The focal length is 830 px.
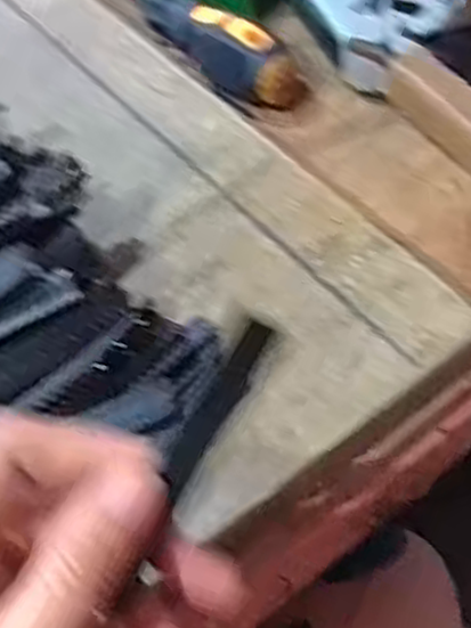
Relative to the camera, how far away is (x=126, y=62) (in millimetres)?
440

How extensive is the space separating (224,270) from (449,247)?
10.0 centimetres

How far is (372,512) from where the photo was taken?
1.101 feet

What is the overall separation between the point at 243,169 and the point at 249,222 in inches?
1.29

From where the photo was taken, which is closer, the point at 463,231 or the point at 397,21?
the point at 463,231

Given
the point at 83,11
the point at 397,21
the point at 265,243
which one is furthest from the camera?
the point at 83,11

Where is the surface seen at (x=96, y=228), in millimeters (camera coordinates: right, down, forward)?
(-59, -35, 373)

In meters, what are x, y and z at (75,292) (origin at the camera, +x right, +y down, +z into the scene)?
(-0.058, -0.007, 0.311)

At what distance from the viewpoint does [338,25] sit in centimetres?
41.1

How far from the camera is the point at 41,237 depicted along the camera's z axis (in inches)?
12.29

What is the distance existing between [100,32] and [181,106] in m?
0.078

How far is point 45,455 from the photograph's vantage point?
208 millimetres

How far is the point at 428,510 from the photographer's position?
0.894 m

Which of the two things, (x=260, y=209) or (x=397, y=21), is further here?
(x=397, y=21)

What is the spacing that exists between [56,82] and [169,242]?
0.444 feet

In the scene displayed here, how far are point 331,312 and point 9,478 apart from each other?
153 mm

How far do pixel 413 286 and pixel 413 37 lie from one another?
0.141 metres

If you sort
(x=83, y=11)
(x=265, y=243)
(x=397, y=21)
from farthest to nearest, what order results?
(x=83, y=11) > (x=397, y=21) > (x=265, y=243)

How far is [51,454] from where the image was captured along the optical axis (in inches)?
8.18

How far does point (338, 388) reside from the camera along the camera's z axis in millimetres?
303

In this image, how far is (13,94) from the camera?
1.472 feet

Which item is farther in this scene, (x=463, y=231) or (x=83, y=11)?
(x=83, y=11)

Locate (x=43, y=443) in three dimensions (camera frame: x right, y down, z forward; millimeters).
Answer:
(-47, 33, 208)
